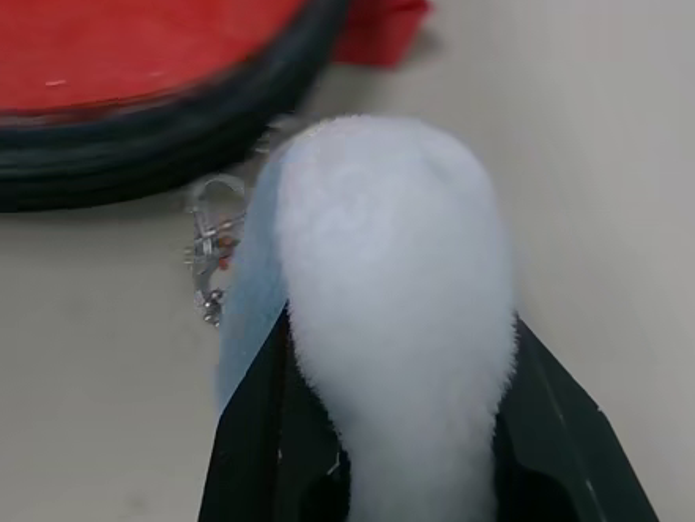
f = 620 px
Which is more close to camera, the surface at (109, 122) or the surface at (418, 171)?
the surface at (418, 171)
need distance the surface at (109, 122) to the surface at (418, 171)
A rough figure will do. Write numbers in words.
four inches
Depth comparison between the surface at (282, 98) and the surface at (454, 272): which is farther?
the surface at (282, 98)
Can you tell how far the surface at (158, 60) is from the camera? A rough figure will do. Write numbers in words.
six inches
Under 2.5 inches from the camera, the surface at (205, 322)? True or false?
false
